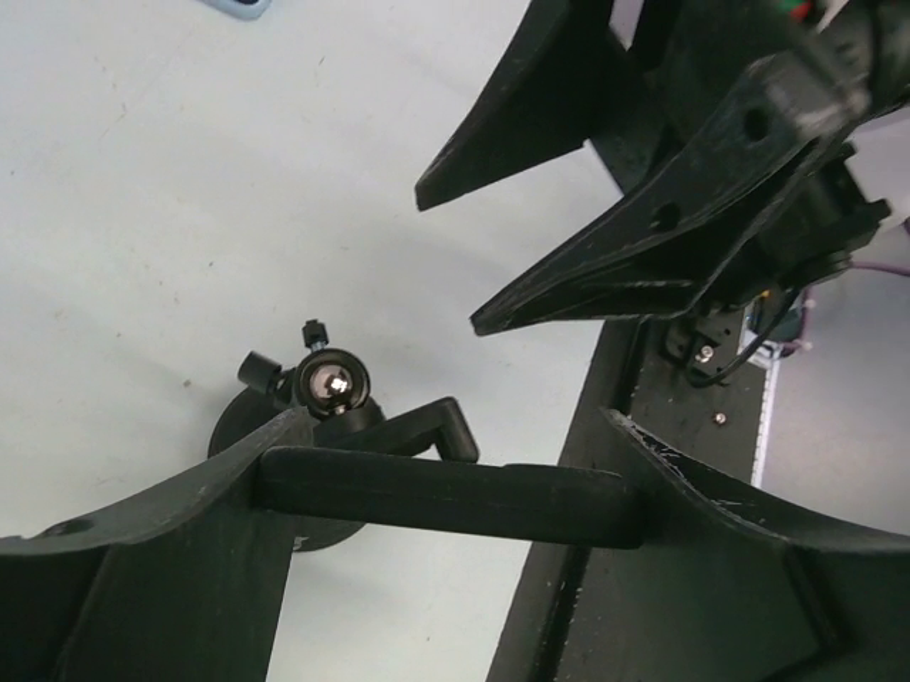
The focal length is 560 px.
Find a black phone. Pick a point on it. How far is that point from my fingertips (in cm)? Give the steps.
Where the fingertips would meet: at (453, 411), depth ≈ 14.9 cm
Black phone: at (441, 498), depth ≈ 10.2 cm
Ahead = object depth - fingertip depth = 10.2 - 14.9 = -4.7 cm
Right of the fingertips ≈ -0.2 cm
Down from the fingertips ≈ 1.0 cm
Distance = √(ahead² + right² + down²) = √((-4.7)² + (-0.2)² + 1.0²) = 4.8 cm
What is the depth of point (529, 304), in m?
0.191
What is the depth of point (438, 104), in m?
0.485
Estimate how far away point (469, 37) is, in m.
0.525
